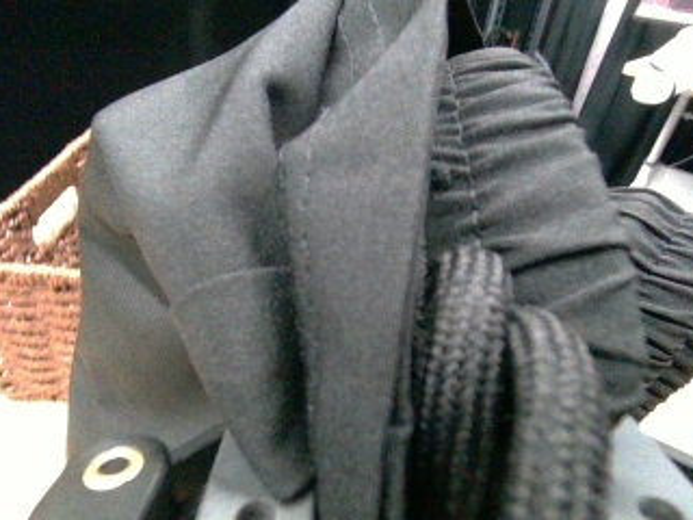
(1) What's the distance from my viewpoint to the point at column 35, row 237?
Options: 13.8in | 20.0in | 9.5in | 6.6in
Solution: 13.8in
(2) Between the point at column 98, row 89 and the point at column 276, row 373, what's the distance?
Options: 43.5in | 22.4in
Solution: 43.5in
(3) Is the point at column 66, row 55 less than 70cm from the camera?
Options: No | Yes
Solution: No
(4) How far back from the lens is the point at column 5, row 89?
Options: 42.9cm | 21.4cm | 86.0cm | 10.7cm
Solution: 86.0cm
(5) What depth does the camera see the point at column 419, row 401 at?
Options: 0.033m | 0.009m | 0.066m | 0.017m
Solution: 0.066m
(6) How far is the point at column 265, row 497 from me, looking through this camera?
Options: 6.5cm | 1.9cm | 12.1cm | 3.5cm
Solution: 6.5cm
